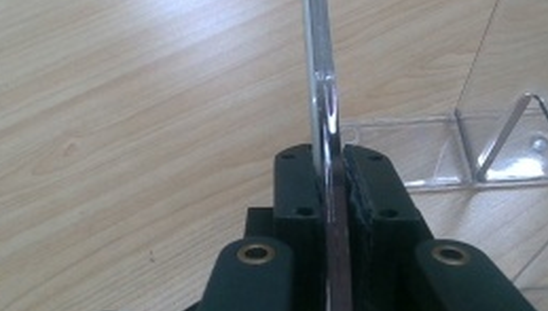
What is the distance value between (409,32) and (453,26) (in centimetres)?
2.9

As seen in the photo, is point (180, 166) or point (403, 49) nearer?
point (180, 166)

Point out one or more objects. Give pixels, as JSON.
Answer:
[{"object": "thin clear end panel", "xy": [322, 66]}]

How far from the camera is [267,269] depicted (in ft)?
0.236

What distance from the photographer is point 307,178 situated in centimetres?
10.0

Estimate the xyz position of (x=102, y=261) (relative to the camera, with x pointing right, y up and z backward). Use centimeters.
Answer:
(-8.4, -5.2, -22.7)

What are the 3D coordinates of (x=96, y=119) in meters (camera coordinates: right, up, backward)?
(-0.105, 0.021, -0.282)

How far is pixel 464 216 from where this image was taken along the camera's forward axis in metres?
0.219

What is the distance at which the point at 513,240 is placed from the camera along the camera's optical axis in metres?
0.209

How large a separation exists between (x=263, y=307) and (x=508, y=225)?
19.0cm

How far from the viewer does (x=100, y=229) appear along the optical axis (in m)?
0.238

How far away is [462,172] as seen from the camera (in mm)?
233

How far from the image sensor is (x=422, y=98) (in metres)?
0.265

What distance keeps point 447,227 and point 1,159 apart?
0.817ft

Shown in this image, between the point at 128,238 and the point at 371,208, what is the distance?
177mm

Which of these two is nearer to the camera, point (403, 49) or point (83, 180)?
point (83, 180)

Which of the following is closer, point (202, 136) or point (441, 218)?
point (441, 218)

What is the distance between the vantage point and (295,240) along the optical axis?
0.084 meters
